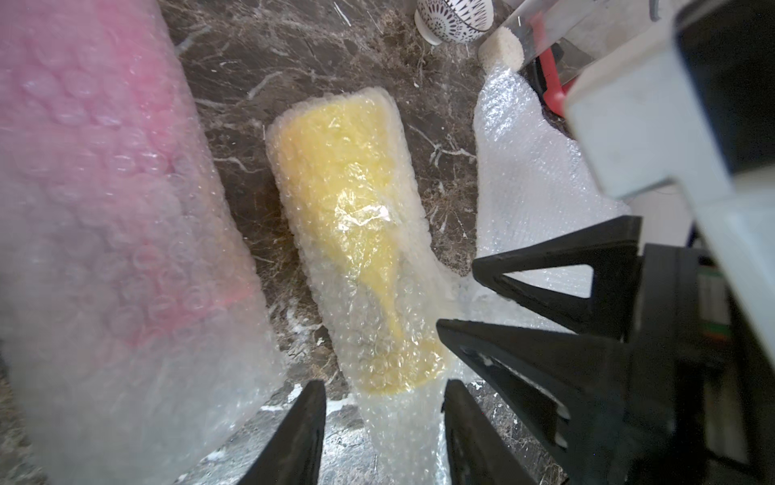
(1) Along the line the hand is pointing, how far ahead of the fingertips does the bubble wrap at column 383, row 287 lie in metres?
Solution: 0.077
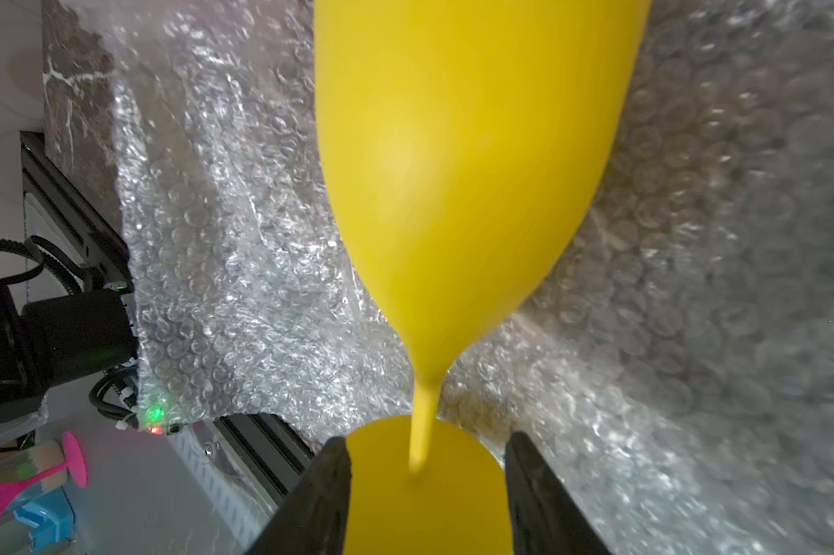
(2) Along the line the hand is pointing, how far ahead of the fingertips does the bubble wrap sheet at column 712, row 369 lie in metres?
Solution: 0.024
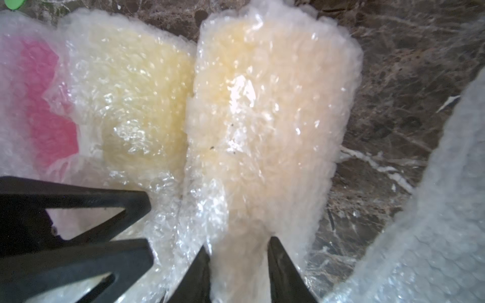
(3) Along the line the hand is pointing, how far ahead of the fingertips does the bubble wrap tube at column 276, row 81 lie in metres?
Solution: 0.013
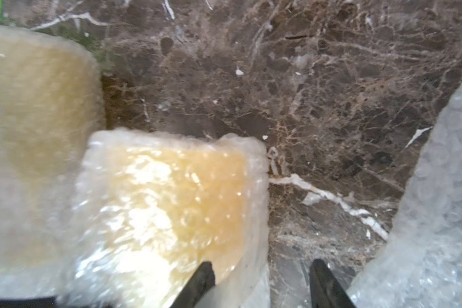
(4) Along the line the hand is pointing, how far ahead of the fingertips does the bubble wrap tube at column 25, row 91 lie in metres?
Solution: 0.108
